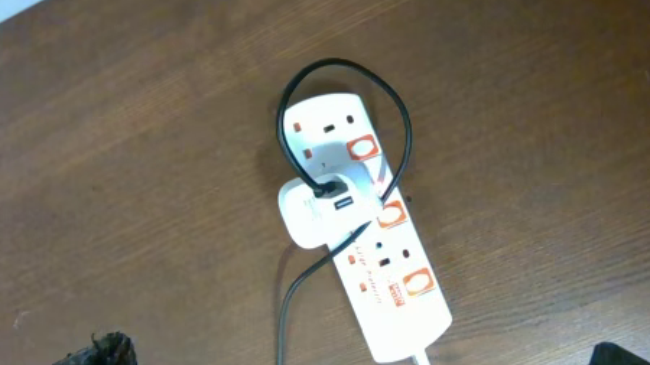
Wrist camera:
[request] What's the distance to point 98,312 from the camera position?
[reply] Around 420 mm.
[request] how far away is point 623,9 from the camera in this shot
[reply] Somewhere near 342 mm.
[request] What's the length of the vector from point 156,293 to point 475,69?
[reply] About 323 mm apart.
[request] Check which of point 516,150 and point 156,293 is farther from the camera.
[reply] Point 156,293 is the farther one.
[request] What is the distance between the camera and point 19,107?
[reply] About 444 mm.
